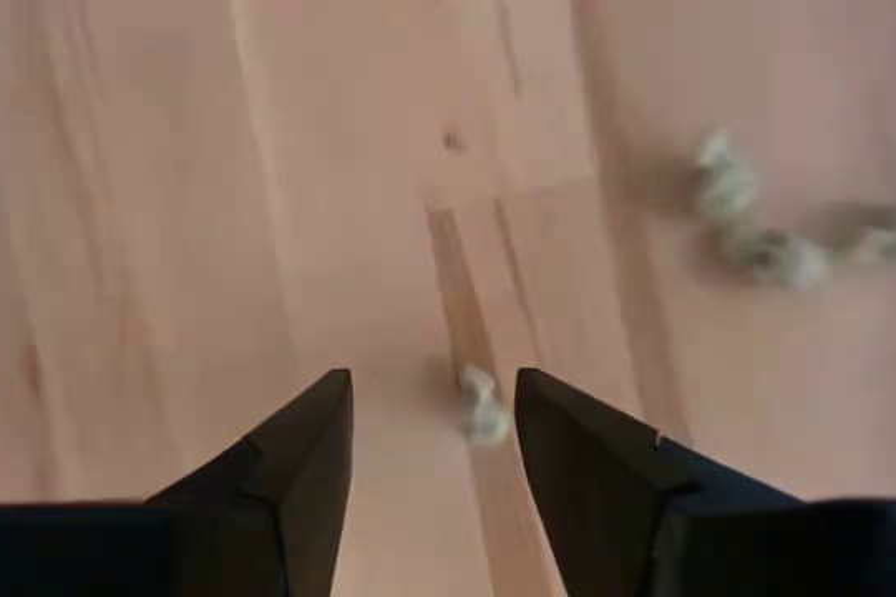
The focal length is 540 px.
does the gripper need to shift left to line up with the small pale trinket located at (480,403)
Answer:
nope
